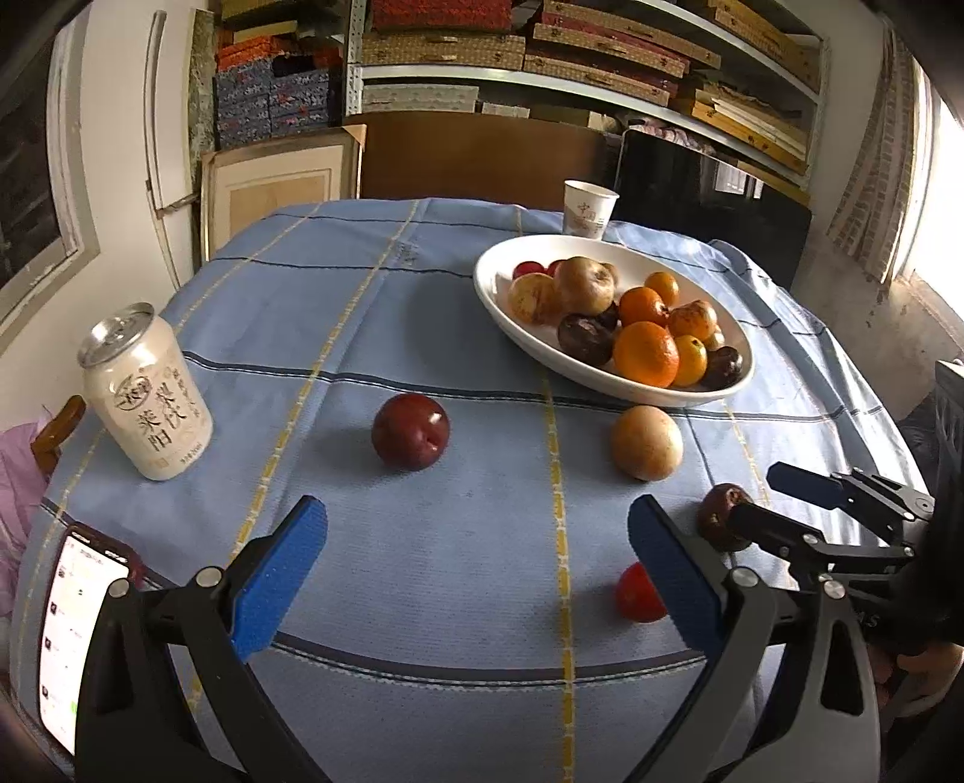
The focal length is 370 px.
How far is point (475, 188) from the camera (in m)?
1.134
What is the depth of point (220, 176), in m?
0.936
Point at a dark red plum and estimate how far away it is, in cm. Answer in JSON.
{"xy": [410, 431], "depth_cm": 17.6}
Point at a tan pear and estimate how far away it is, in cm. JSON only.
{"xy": [646, 443], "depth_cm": 18.6}
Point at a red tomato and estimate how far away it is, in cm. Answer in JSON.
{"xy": [635, 594], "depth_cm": 13.1}
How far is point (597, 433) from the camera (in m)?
0.223
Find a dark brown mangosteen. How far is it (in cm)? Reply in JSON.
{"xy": [720, 518], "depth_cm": 16.2}
